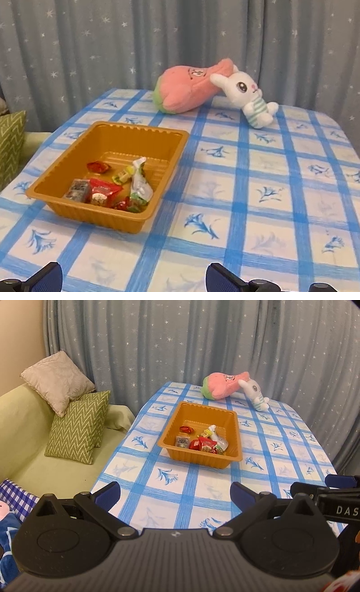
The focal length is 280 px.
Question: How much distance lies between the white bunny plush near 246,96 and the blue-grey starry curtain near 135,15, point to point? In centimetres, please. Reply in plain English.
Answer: Straight-line distance, the white bunny plush near 246,96 to the blue-grey starry curtain near 135,15: 50.7 cm.

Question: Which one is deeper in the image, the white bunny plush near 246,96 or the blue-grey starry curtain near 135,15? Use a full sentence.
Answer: For the blue-grey starry curtain near 135,15 versus the white bunny plush near 246,96, the deeper object is the blue-grey starry curtain.

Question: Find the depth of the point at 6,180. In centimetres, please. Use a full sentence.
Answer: By my estimate, the point at 6,180 is 96.1 cm from the camera.

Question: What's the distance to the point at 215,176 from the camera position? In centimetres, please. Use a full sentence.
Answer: The point at 215,176 is at a depth of 56.2 cm.

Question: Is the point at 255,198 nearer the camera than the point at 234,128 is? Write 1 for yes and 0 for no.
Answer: 1

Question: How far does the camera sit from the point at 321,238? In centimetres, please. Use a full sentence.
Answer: The distance from the camera to the point at 321,238 is 42.1 cm.

